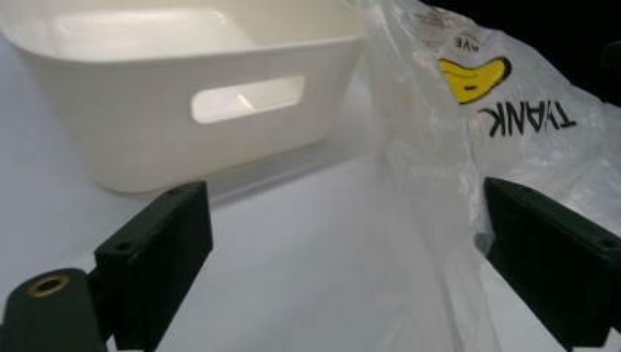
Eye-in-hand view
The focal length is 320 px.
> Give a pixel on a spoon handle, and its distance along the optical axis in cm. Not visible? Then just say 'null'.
null
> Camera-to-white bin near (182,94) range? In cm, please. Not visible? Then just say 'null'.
15.3cm.
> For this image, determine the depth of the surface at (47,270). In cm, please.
15.8cm.
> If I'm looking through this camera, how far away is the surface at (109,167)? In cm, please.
17.2cm.
